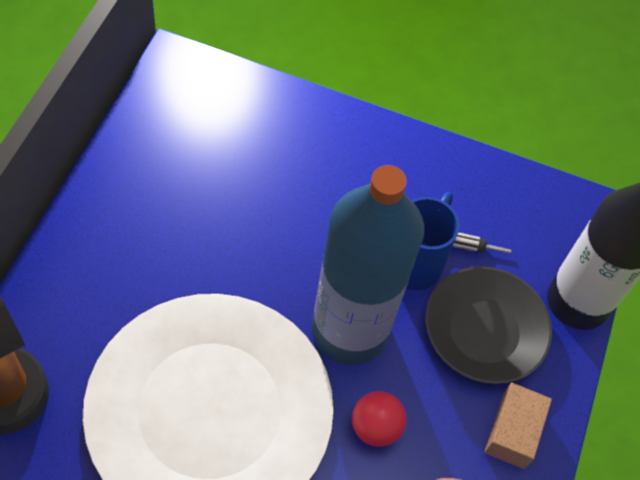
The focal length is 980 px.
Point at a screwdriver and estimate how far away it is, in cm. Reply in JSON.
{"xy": [475, 244], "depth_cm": 115.6}
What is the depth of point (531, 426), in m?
1.027
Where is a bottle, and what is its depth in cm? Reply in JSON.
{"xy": [366, 268], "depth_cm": 88.7}
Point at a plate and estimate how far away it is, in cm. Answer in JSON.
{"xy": [488, 325], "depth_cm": 111.8}
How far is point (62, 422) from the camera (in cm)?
102.8
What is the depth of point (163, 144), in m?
1.209
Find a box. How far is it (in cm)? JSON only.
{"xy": [518, 426], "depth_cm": 102.5}
